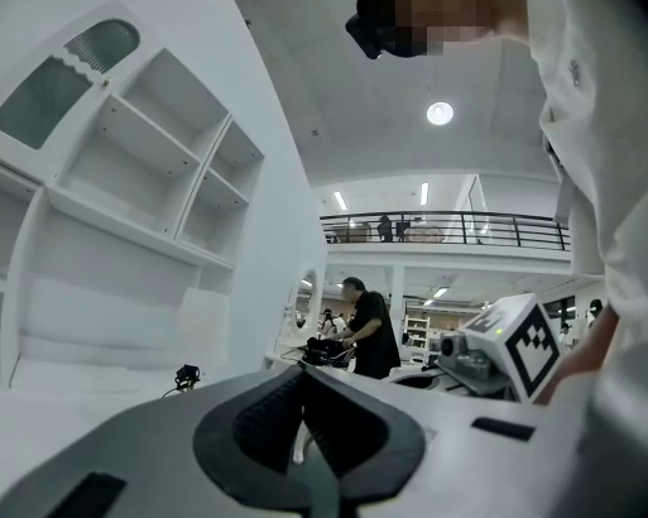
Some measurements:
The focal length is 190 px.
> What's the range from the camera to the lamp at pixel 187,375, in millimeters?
356 millimeters
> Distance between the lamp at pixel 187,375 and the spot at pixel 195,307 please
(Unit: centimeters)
18.9 centimeters
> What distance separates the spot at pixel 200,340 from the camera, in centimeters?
35.1 centimeters
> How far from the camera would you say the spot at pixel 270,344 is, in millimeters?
1459 millimeters
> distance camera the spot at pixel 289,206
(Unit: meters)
1.728 meters
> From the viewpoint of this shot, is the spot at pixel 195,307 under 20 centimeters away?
nope
